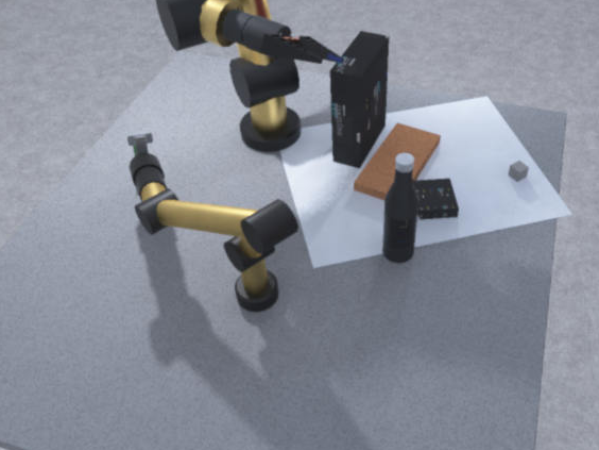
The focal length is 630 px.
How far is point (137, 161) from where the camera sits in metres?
1.212

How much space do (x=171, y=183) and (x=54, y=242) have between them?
0.258 metres

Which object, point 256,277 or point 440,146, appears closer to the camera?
point 256,277

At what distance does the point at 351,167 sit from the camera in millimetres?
1362

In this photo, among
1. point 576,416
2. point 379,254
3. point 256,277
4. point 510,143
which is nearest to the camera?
point 256,277

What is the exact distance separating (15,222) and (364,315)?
2037 millimetres

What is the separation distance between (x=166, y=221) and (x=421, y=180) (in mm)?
530

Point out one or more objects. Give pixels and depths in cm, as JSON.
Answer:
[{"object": "block", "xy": [518, 170], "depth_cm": 128.2}, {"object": "bottle", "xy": [400, 213], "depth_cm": 107.4}, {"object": "box", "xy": [435, 199], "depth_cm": 124.2}]

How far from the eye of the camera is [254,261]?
1027 mm

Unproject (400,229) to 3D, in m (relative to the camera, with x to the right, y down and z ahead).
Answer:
(0.179, 0.008, 1.103)

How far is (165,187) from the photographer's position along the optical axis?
1153mm

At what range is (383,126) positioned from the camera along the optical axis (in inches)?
56.75

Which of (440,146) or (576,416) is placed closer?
(440,146)

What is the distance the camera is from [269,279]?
1.122 m

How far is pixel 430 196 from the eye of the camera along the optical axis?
1.249 metres

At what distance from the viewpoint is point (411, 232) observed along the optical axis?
111.7 cm

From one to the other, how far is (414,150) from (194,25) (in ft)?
1.794

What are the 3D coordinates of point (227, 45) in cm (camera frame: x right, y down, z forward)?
(-12.5, -31.3, 109.7)
